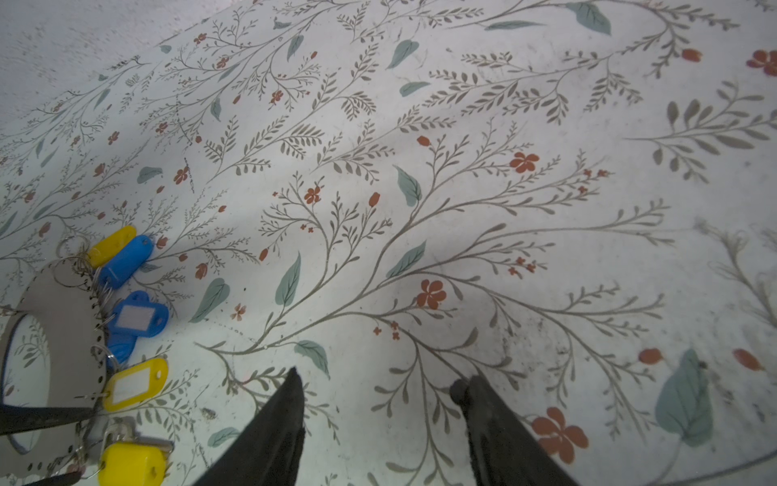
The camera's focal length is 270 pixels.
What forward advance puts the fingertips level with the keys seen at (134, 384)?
Looks like 2.3 inches.
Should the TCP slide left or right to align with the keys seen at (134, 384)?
I'd say left.
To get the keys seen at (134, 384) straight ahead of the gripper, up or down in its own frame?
It's down in the gripper's frame.
